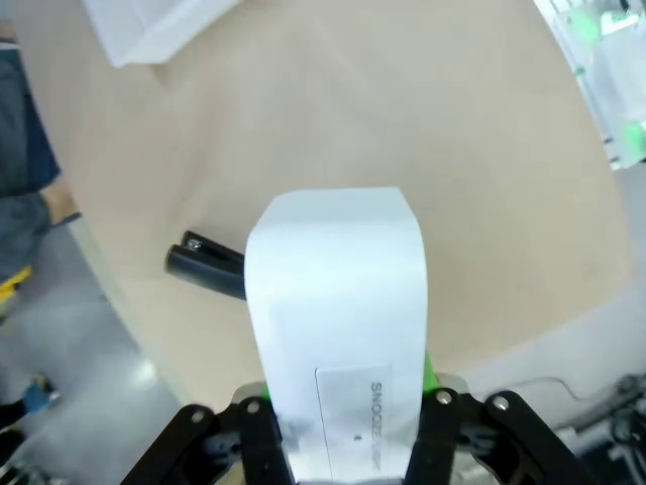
Prompt: Say which is more distant from the camera: the spot at pixel <27, 290> or the box at <338, 293>.
(A) the box at <338, 293> (B) the spot at pixel <27, 290>
Response: (B) the spot at pixel <27, 290>

Prompt: The spot at pixel <237, 147> and the spot at pixel <310, 420>: which is further from the camera?
(A) the spot at pixel <310, 420> (B) the spot at pixel <237, 147>
Response: (B) the spot at pixel <237, 147>

Prompt: Of the spot at pixel <413, 388> and the spot at pixel <140, 64>, which one is farther from the camera?
(A) the spot at pixel <140, 64> (B) the spot at pixel <413, 388>
Response: (A) the spot at pixel <140, 64>

Prompt: Estimate the distance between the camera and the spot at pixel <240, 406>.
(A) 41 mm (B) 106 mm (C) 66 mm
Response: (B) 106 mm

Prompt: Estimate the camera's range to the spot at pixel <407, 198>.
(A) 343 mm (B) 223 mm (C) 810 mm (D) 527 mm
Response: (A) 343 mm

